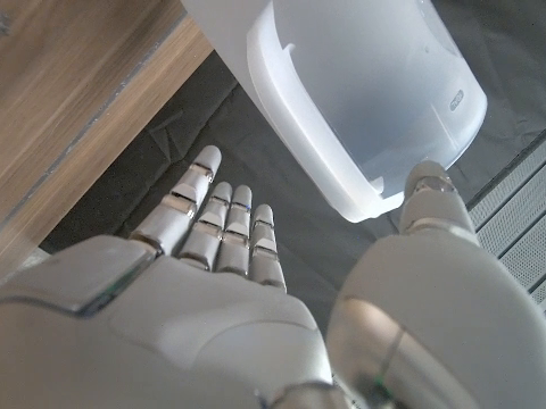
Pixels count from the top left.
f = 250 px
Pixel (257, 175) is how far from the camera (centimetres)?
68.7 cm

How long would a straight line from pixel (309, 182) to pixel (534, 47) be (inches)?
28.9 in

